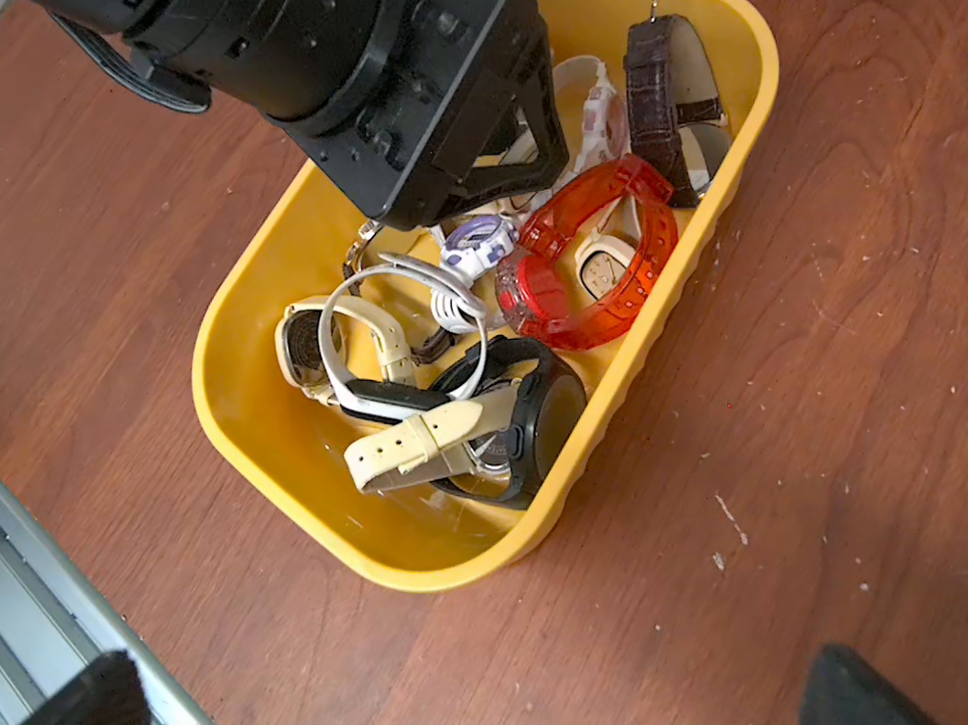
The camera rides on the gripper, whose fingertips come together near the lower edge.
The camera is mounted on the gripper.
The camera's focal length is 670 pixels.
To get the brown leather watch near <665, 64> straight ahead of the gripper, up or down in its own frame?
In the tool frame, the vertical direction toward the brown leather watch near <665, 64> is up.

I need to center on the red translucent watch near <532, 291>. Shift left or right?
Confirmed: right.

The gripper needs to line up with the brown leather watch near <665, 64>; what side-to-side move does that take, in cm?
It comes to 6.8 cm right.

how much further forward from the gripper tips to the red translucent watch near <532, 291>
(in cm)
That'd be 18.1 cm.

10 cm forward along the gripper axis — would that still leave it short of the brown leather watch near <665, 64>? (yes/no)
yes

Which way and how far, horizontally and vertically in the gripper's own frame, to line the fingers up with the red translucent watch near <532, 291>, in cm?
The gripper should go 1.8 cm right and 2.5 cm down.

